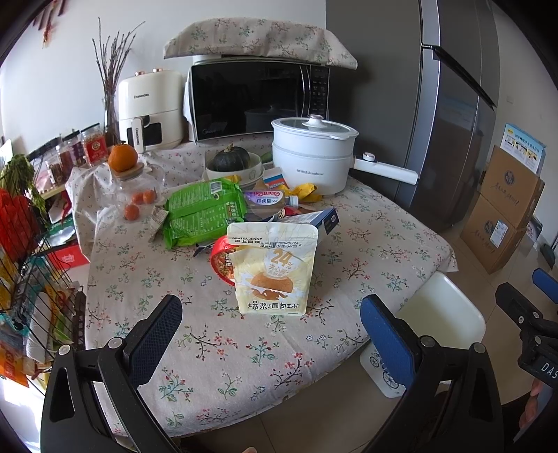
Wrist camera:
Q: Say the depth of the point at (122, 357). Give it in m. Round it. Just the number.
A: 0.06
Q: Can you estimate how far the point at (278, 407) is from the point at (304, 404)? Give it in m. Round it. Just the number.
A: 0.07
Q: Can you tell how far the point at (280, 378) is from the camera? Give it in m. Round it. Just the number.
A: 0.22
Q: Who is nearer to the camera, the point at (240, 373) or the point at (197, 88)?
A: point at (240, 373)
